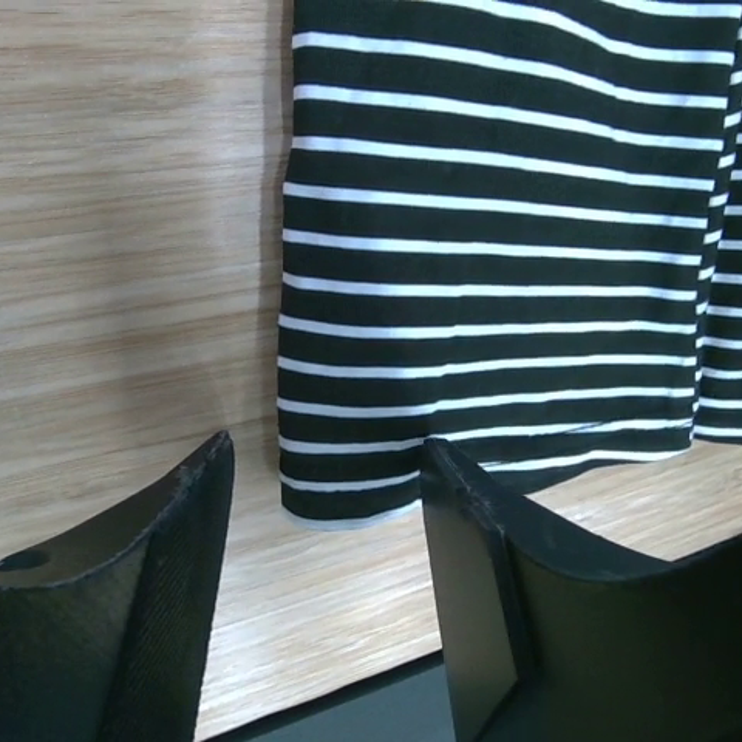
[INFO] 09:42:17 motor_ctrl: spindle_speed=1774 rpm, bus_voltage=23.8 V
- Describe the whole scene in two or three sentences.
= A dark piece of fabric with thin white stripes lies on a light wood-grain surface, with more of the same striped material at the right edge. Two black gripper fingers reach in from the bottom, one on the bare surface and the other over the fabric's lower edge. A dark grey area is visible beyond the edge of the wood at the bottom.
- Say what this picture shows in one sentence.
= A black gripper is positioned at the edge of a dark fabric item with white stripes lying on a light wood-grain surface.
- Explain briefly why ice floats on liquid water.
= Ice floats because it is less dense than liquid water.
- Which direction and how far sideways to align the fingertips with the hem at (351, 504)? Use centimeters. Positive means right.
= 0.5
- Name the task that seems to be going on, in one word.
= Folding
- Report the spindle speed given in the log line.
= 1774 rpm
